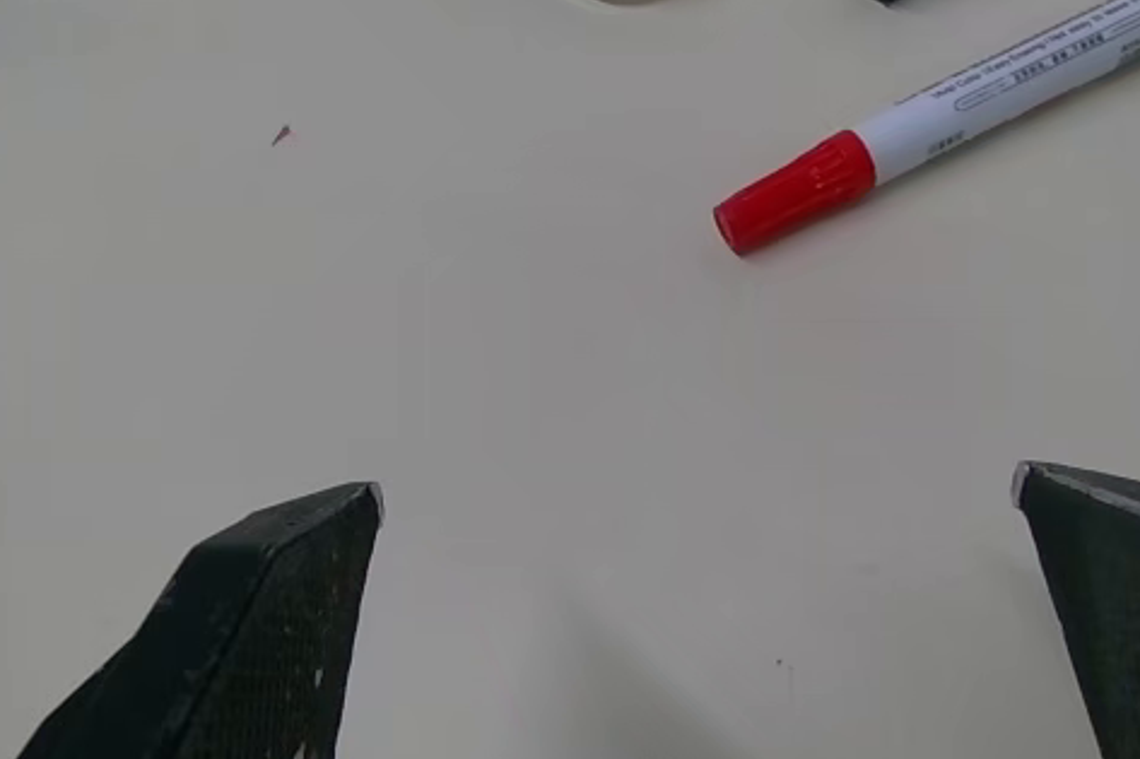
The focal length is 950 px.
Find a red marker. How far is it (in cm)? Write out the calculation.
Pixel: (986, 87)
Edges: (980, 61), (1010, 121)
Size in pixels = sqrt((1010 - 980)**2 + (121 - 61)**2) = 67 px
Actual size ~ 1.5 cm
Distance = focal length * actual size / size in pixels = 950 * 1.5 / 67 = 21.3 cm
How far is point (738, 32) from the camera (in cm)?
23.3
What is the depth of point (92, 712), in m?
0.060
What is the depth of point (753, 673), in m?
0.152
